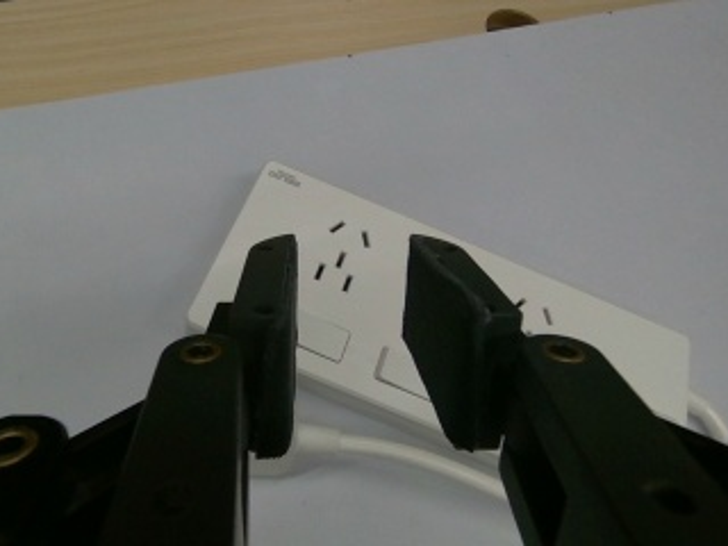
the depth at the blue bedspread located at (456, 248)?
Not in view
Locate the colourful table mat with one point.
Not in this picture
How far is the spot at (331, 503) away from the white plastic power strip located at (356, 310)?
7.8 centimetres
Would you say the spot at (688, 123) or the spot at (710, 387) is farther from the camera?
The spot at (688, 123)
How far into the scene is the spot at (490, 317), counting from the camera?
8.0 centimetres
